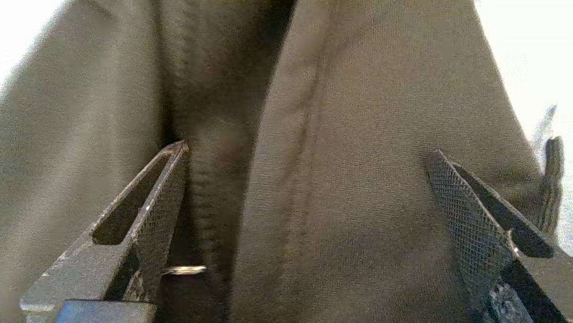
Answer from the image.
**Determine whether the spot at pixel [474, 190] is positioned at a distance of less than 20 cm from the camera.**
yes

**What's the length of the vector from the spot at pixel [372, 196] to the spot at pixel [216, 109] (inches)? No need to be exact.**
3 in

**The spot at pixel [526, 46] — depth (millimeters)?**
148 mm

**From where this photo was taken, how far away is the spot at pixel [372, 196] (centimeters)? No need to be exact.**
11 cm

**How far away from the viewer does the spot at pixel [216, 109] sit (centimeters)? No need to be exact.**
13 cm

